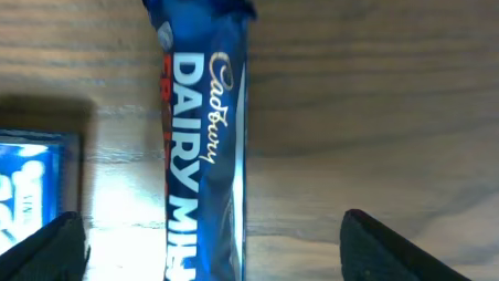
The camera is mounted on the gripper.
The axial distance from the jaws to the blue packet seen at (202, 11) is 1.5 in.
